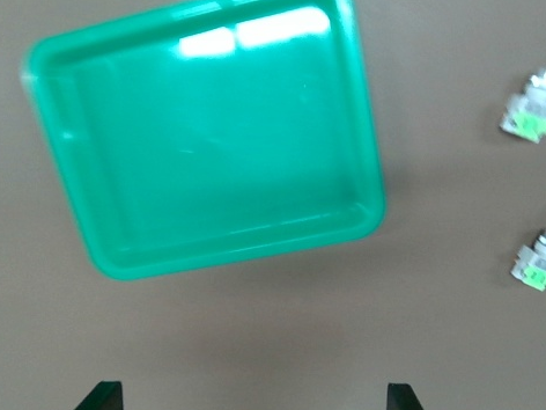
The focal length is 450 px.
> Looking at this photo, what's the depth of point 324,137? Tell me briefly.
Somewhere near 18.8in.
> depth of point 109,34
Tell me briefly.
That's 17.5in.
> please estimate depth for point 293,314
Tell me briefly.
Point 293,314 sits about 21.1in away.
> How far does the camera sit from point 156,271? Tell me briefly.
I'd estimate 19.9in.
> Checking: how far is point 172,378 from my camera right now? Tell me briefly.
Looks like 22.7in.
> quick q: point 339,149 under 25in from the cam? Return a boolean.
True
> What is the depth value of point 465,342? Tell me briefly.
20.8in from the camera.
